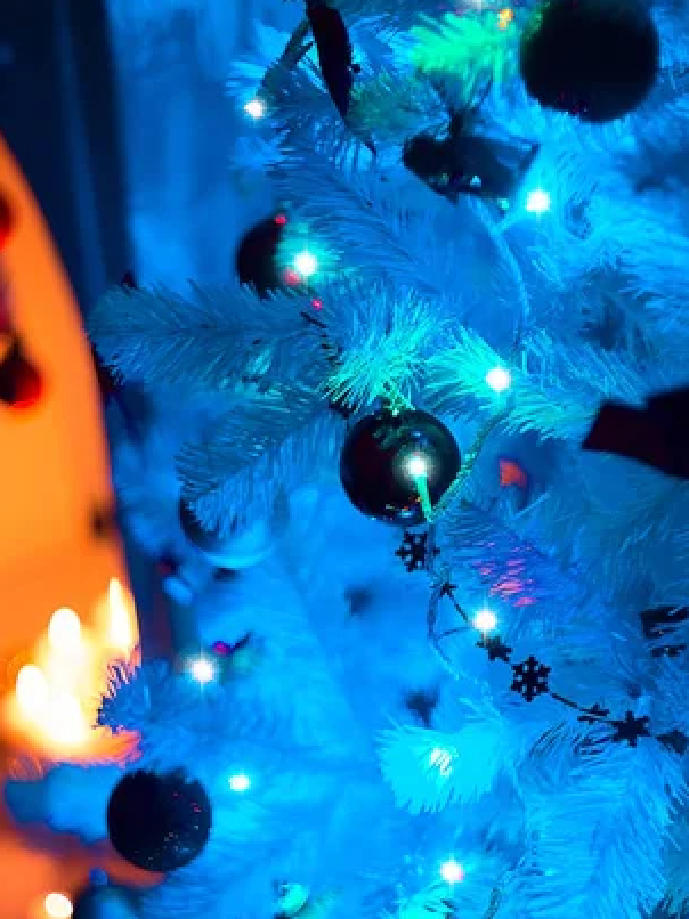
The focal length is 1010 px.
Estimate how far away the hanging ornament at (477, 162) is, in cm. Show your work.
Opposite edges: (407, 140), (515, 191)
Actual span ≈ 9.2 cm
Apparent span = sqrt((515 - 407)^2 + (191 - 140)^2) = 119 px
Distance = focal length * actual span / apparent span = 1010 * 9.2 / 119 = 78.1 cm
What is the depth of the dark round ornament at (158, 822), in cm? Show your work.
Opposite edges: (106, 822), (211, 822)
Actual span ≈ 10.1 cm
Apparent span = 211 - 106 = 105 px
Distance = focal length * actual span / apparent span = 1010 * 10.1 / 105 = 97.2 cm
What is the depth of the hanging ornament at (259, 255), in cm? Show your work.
Opposite edges: (264, 217), (262, 296)
Actual span ≈ 7.6 cm
Apparent span = sqrt((264 - 262)^2 + (296 - 217)^2) = 79 px
Distance = focal length * actual span / apparent span = 1010 * 7.6 / 79 = 97.2 cm
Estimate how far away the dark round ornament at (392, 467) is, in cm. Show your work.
Opposite edges: (339, 466), (461, 466)
Actual span ≈ 8.4 cm
Apparent span = 461 - 339 = 122 px
Distance = focal length * actual span / apparent span = 1010 * 8.4 / 122 = 69.5 cm
